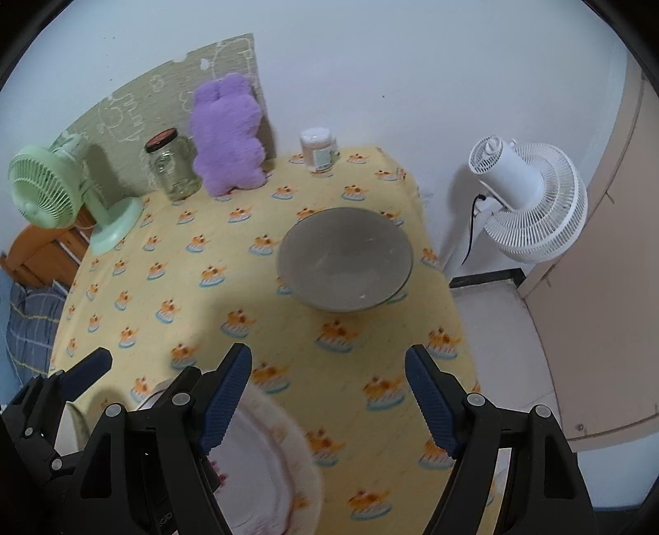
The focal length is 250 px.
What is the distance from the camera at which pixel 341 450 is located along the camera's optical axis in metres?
0.20

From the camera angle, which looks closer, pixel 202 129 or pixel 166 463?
pixel 166 463

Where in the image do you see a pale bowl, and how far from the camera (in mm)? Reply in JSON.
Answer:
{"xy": [346, 259], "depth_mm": 271}

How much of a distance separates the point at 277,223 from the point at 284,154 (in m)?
0.22

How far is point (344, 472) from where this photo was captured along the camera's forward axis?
186mm

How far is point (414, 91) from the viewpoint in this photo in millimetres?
380

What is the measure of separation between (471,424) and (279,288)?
0.26 metres

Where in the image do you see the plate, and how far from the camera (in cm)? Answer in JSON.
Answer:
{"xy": [268, 473], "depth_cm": 15.6}

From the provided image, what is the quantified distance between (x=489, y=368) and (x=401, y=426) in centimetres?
93.2

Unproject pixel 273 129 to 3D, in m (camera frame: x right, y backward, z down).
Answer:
(-0.108, -0.433, -0.305)

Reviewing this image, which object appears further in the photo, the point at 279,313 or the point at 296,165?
the point at 296,165

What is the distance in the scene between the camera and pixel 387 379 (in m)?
0.23

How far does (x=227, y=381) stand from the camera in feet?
0.28

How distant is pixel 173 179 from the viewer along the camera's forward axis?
1.277 ft

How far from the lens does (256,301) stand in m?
0.29

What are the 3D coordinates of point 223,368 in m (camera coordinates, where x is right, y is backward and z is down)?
(-0.042, -0.091, 0.034)

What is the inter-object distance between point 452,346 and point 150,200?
0.63m

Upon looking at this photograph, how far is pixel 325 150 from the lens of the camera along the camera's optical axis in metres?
0.40

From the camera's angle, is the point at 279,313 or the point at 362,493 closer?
the point at 362,493
